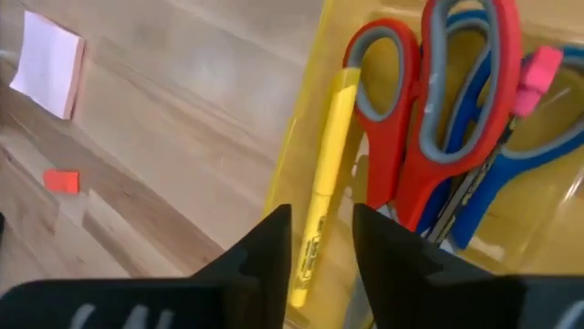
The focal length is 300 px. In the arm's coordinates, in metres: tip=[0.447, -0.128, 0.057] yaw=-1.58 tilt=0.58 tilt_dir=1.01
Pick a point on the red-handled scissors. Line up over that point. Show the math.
Red-handled scissors: at (401, 137)
Where the gripper would land: (368, 192)
Offset right in the picture ≈ 0.020 m
Offset up in the picture ≈ 0.029 m
Picture right, in the arm's axes = (cos(yaw), sin(yaw)) = (cos(-1.58), sin(-1.58)) = (-0.009, -1.000)
Picture up, in the arm's axes = (-sin(yaw), cos(yaw)) = (1.000, -0.009)
Move = offset right × picture right + offset up × picture up = 0.020 × (-0.009, -1.000) + 0.029 × (1.000, -0.009) = (0.029, -0.020) m
Goal = tip + move = (0.447, -0.128) + (0.029, -0.020) = (0.476, -0.148) m
Length of the move = √(0.029² + (-0.020)²) = 0.035 m
Lined up before the move (within 0.02 m)? 0.035 ≥ 0.02, so no
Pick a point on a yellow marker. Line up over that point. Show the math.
Yellow marker: at (321, 186)
Where the gripper would land: (368, 192)
Offset right in the picture ≈ -0.021 m
Offset up in the picture ≈ 0.004 m
Picture right, in the arm's axes = (cos(yaw), sin(yaw)) = (cos(-1.58), sin(-1.58)) = (-0.009, -1.000)
Picture up, in the arm's axes = (-sin(yaw), cos(yaw)) = (1.000, -0.009)
Move = offset right × picture right + offset up × picture up = -0.021 × (-0.009, -1.000) + 0.004 × (1.000, -0.009) = (0.004, 0.021) m
Goal = tip + move = (0.447, -0.128) + (0.004, 0.021) = (0.451, -0.107) m
Length of the move = √(0.004² + 0.021²) = 0.021 m
Lined up before the move (within 0.02 m)? 0.021 ≥ 0.02, so no
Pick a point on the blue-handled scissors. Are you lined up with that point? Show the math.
Blue-handled scissors: at (507, 168)
Where the gripper would land: (368, 192)
Offset right in the picture ≈ 0.060 m
Offset up in the picture ≈ 0.017 m
Picture right, in the arm's axes = (cos(yaw), sin(yaw)) = (cos(-1.58), sin(-1.58)) = (-0.009, -1.000)
Picture up, in the arm's axes = (-sin(yaw), cos(yaw)) = (1.000, -0.009)
Move = offset right × picture right + offset up × picture up = 0.060 × (-0.009, -1.000) + 0.017 × (1.000, -0.009) = (0.016, -0.060) m
Goal = tip + move = (0.447, -0.128) + (0.016, -0.060) = (0.463, -0.188) m
Length of the move = √(0.016² + (-0.060)²) = 0.062 m
Lined up (within 0.02 m)? 0.062 ≥ 0.02, so no
